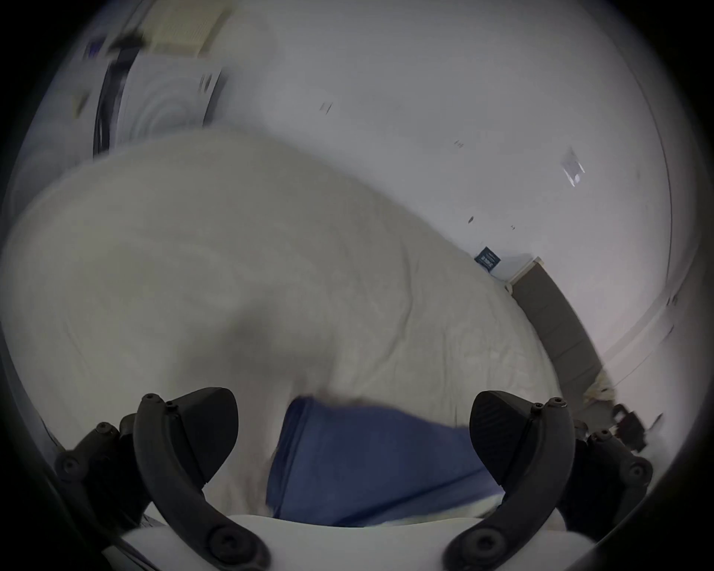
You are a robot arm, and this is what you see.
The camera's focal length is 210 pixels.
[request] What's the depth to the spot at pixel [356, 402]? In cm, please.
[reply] About 24.5 cm.
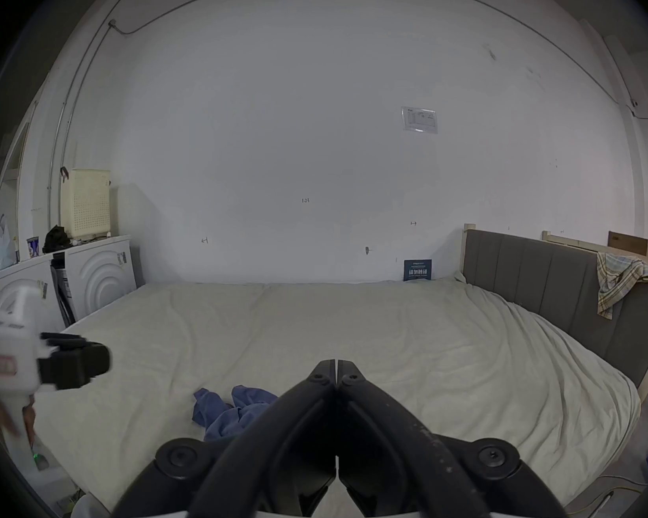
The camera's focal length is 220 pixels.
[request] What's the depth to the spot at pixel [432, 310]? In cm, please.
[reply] About 78.0 cm.
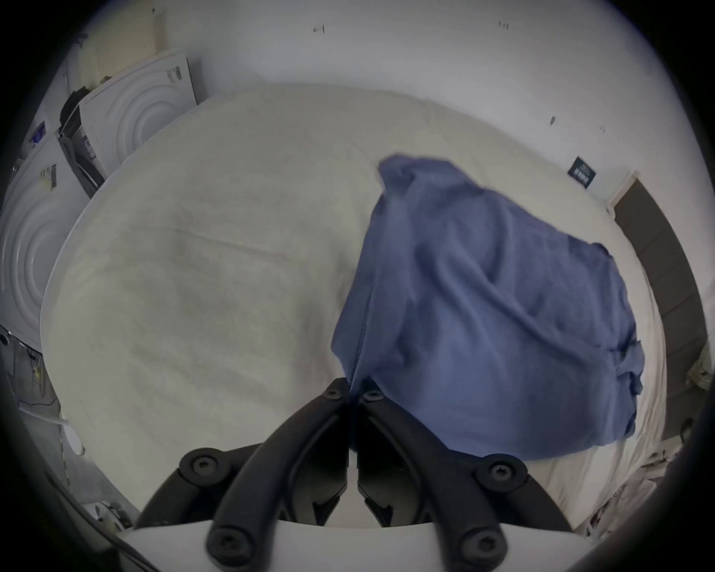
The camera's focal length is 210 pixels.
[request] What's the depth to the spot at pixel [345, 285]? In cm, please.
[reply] About 17.5 cm.
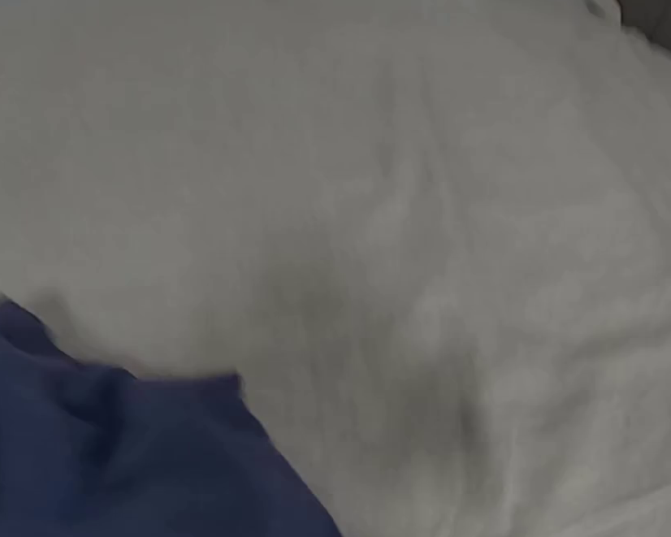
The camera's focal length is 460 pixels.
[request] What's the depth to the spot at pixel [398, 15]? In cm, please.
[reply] About 46.1 cm.
